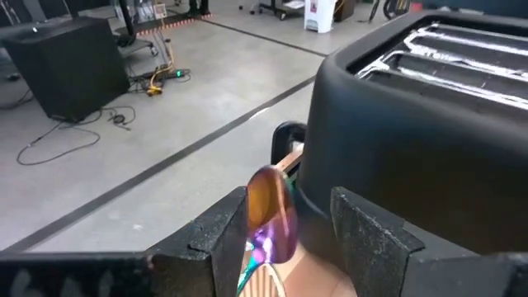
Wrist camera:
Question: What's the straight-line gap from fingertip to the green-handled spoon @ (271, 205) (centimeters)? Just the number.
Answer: 0.9

